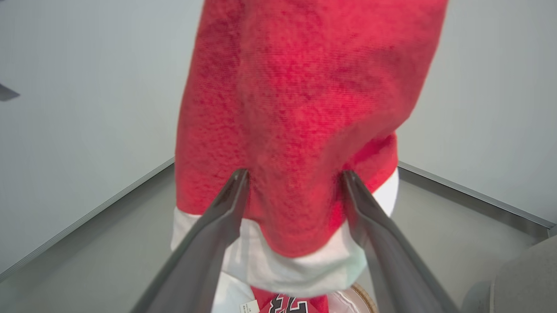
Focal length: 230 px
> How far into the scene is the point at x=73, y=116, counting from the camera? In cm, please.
42.2 cm.
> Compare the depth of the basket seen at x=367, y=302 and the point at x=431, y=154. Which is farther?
The point at x=431, y=154.
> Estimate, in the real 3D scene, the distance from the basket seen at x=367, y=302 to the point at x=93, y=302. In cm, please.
51.8 cm.
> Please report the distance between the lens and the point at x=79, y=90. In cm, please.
41.3 cm.
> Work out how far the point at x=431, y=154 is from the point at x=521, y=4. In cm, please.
34.1 cm.
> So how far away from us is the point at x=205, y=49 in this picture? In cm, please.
8.7 cm.
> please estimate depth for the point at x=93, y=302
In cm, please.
45.0 cm.
